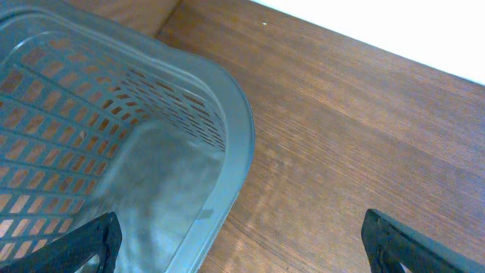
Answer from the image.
1. For the grey basket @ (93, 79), what's the left/right correction for the gripper? Give it in centimetres. Round it.
left 20cm
2. Would a 57cm advance of the TCP along its approach vector fall short of the grey basket? (Y/N)
N
